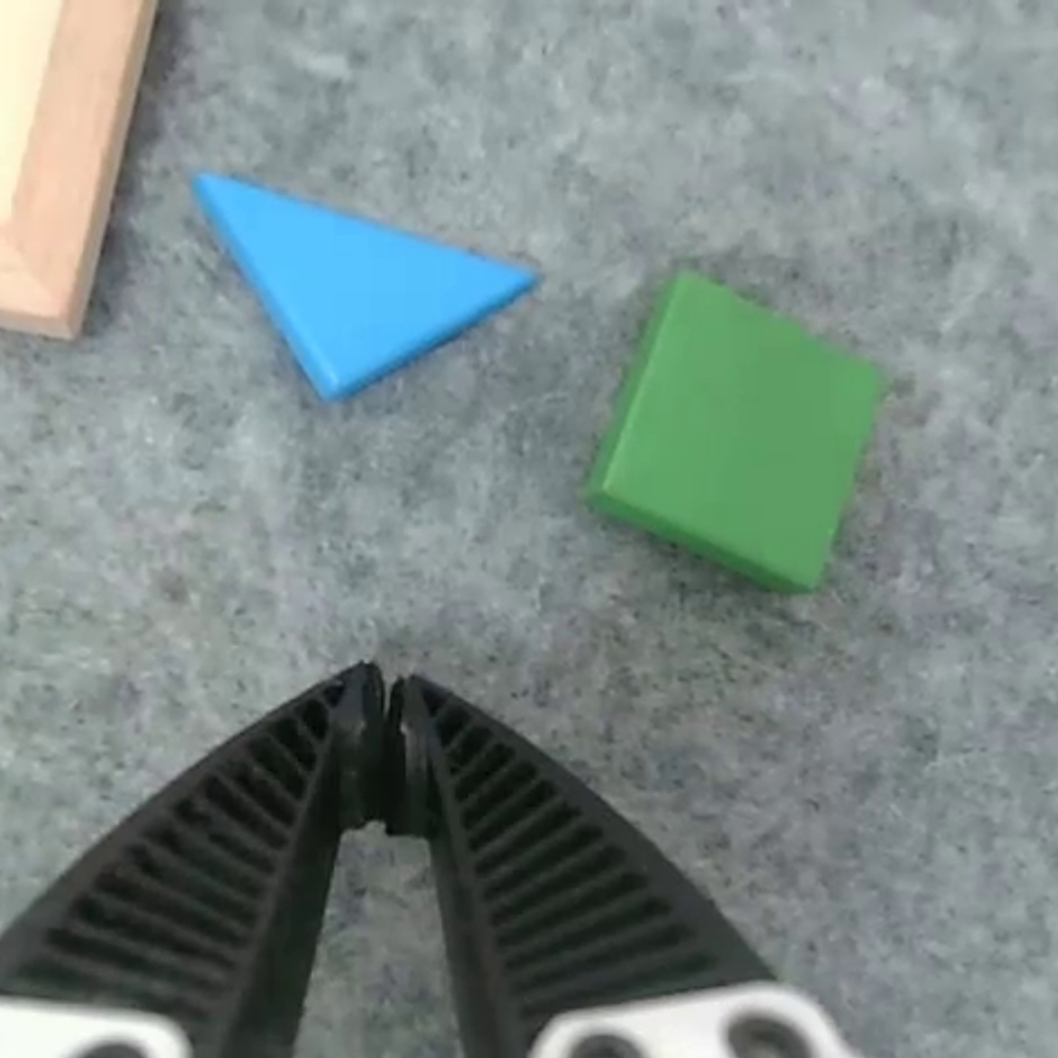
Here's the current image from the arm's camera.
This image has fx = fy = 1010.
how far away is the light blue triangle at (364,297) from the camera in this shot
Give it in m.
0.137 metres
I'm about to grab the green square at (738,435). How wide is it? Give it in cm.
3.6 centimetres
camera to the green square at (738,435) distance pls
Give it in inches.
5.7 inches
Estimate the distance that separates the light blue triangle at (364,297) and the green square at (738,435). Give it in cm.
5.6 centimetres
